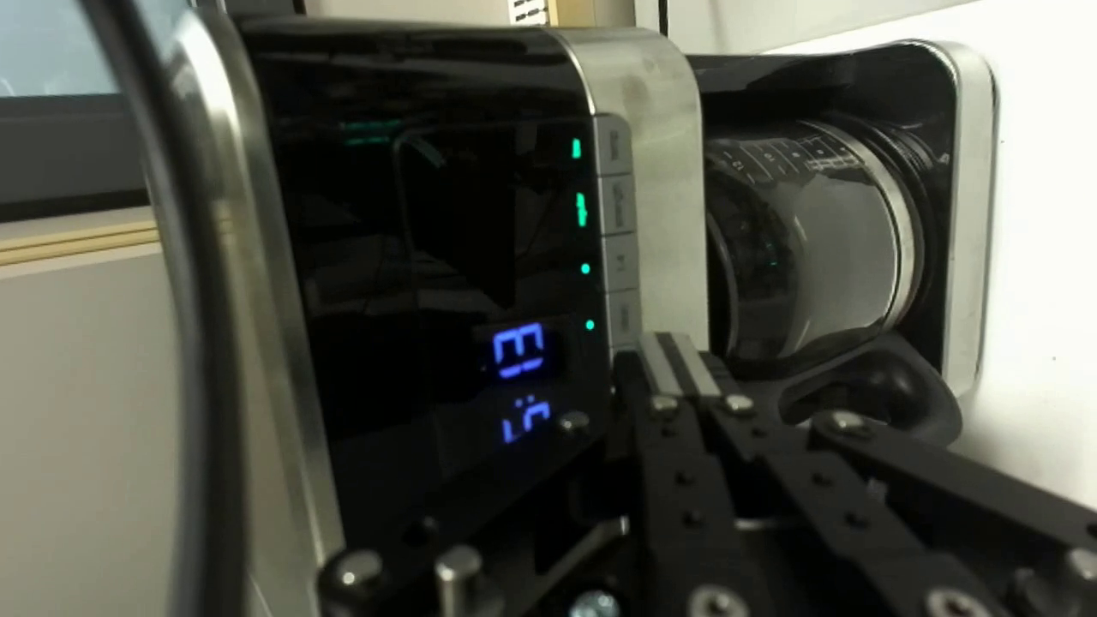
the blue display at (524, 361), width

1.5 cm

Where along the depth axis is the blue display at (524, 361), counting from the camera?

16.8 cm

